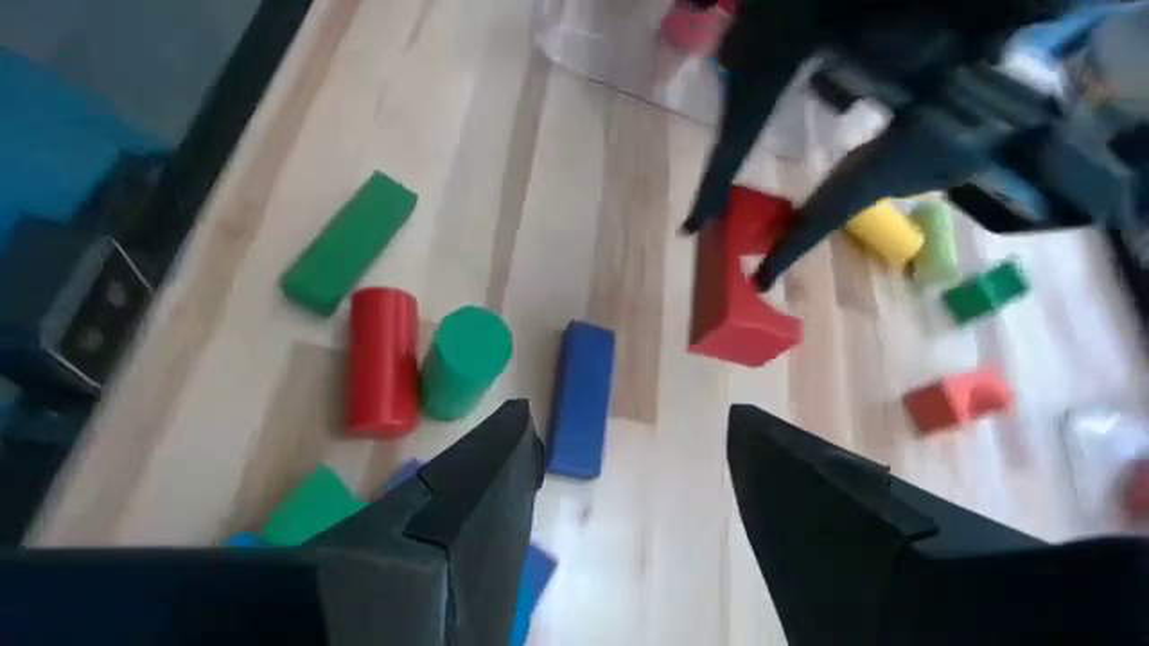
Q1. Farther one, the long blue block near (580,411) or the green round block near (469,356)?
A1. My answer is the long blue block.

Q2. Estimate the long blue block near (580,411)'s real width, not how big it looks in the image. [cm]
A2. The long blue block near (580,411): about 2.8 centimeters.

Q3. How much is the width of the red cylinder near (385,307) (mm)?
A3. 26 millimeters wide.

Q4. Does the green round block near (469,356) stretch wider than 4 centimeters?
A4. No.

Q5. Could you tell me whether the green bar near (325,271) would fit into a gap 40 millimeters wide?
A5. Yes.

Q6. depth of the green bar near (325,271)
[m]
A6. Approximately 0.256 meters.

